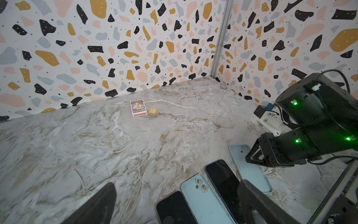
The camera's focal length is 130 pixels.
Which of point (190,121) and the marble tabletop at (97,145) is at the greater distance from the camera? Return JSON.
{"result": "point (190,121)"}
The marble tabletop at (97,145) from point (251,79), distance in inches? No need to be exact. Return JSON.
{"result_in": 31}
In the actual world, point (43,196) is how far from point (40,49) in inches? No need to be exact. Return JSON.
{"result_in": 18}
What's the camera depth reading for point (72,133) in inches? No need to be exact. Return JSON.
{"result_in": 18}
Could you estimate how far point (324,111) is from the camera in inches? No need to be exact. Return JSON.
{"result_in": 8}
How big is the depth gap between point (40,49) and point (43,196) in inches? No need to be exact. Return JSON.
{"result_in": 5}
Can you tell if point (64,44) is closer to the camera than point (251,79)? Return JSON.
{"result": true}
